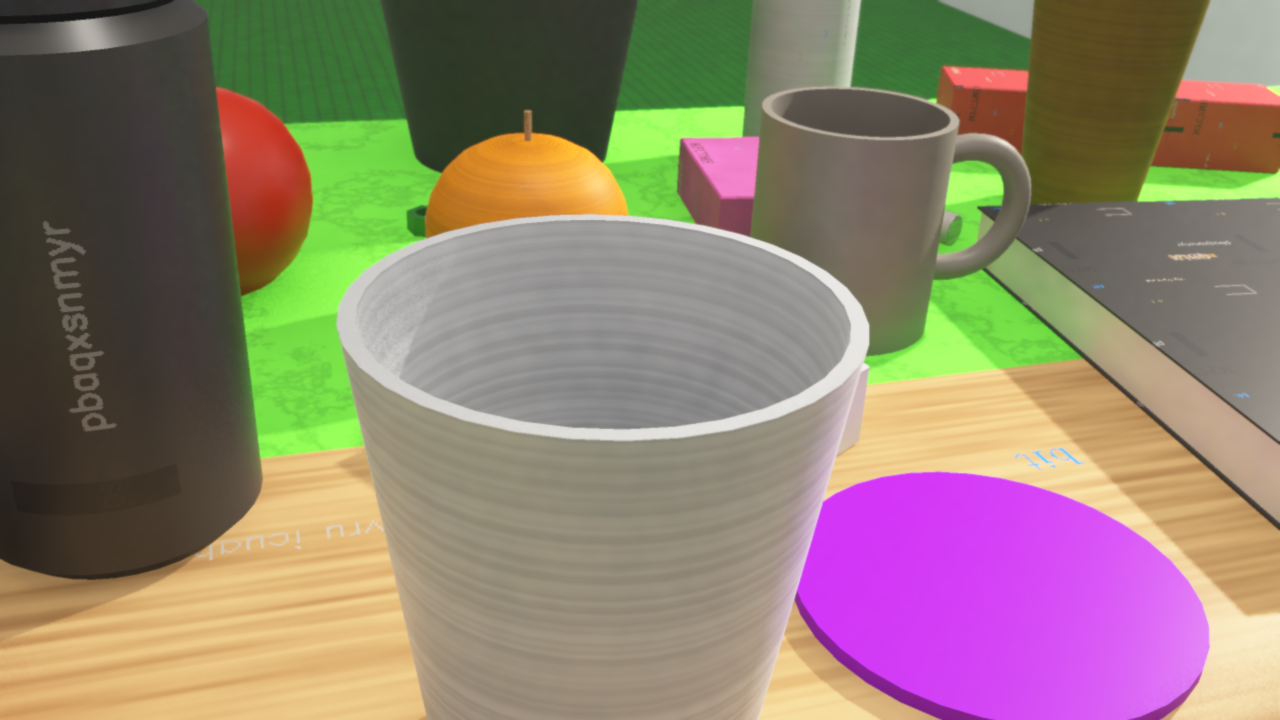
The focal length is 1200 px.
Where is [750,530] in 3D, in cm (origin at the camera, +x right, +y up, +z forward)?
(1.7, -2.6, 18.4)

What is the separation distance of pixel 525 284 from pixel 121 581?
0.454 feet

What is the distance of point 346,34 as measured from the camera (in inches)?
156.19

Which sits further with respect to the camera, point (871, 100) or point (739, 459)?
point (871, 100)

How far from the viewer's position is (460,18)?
1.752ft

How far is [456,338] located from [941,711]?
13.5 cm

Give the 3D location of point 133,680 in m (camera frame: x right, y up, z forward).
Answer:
(-0.113, -0.071, 0.267)

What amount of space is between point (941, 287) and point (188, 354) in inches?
12.16

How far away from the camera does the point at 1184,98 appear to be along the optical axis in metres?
0.632

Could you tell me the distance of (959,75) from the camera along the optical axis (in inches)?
25.90

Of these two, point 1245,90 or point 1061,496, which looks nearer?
point 1061,496

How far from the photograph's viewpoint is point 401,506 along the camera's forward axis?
0.190 metres

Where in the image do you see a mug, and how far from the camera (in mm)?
(876, 197), 400 mm

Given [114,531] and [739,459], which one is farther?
[114,531]

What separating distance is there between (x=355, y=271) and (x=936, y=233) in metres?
0.225

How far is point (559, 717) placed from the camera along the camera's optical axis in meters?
0.198

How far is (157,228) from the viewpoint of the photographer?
264mm

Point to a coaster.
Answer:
[999,602]

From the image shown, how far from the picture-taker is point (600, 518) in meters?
0.173
